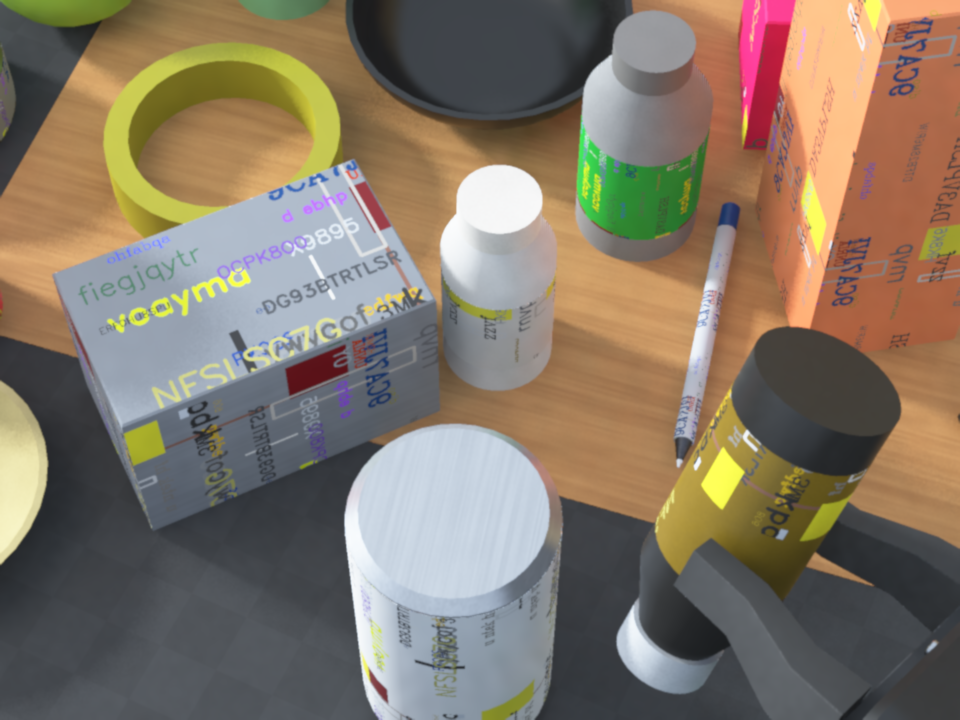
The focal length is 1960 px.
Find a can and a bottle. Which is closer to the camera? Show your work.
Can: pixel (455, 575), depth ≈ 58.0 cm
Bottle: pixel (758, 490), depth ≈ 52.7 cm
Comparison: 52.7 < 58.0
Closer to the camera: bottle
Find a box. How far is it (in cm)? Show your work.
Pixel: (254, 341)
Endpoints: (208, 215), (312, 463)
Apparent size = √((312 − 208)² + (463 − 215)²) = 269 px
Physical size ≈ 10.1 cm
Distance from the camera = focal length × physical size ÷ apparent size = 1960 × 10.1 ÷ 269 = 73.6 cm
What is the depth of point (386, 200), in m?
0.807
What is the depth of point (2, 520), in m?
0.720
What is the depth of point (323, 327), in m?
0.681
